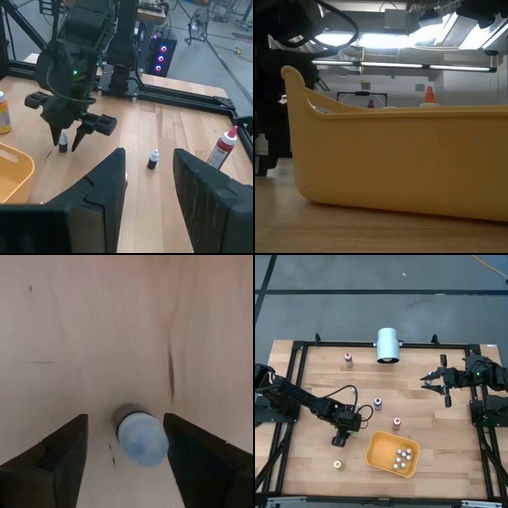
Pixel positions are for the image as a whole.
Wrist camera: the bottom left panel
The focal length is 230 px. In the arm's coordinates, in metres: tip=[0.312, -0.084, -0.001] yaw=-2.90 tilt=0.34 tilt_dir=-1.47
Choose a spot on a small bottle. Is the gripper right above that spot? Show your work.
Small bottle: pixel (141, 438)
Where the gripper would land: (128, 423)
Gap right in the picture ≈ 0.002 m
Gap up in the picture ≈ 0.000 m
Picture right, in the arm's axes = (cos(yaw), sin(yaw)) = (cos(-2.90), sin(-2.90)) = (-0.971, -0.239)
Picture up, in the arm's axes = (-sin(yaw), cos(yaw)) = (0.239, -0.971)
Move = gap right × picture right + gap up × picture up = 0.002 × (-0.971, -0.239) + 0.000 × (0.239, -0.971) = (-0.002, 0.000) m
Target = tip + move = (0.312, -0.084) + (-0.002, 0.000) = (0.310, -0.084) m
Length of the move = √((-0.002)² + 0.000²) = 0.002 m
Lined up (within 0.02 m)? 0.002 < 0.02, so yes
